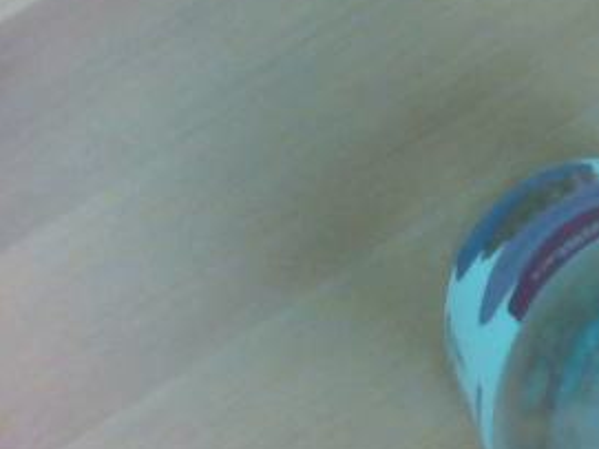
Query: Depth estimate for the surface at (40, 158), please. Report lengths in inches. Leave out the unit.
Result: 12.7
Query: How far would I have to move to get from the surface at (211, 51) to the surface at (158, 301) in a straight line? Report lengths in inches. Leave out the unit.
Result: 2.4
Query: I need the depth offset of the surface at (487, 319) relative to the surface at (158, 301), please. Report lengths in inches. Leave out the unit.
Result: -3.8
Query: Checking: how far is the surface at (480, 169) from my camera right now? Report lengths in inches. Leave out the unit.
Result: 12.7
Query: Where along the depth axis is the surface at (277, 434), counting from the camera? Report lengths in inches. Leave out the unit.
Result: 12.9
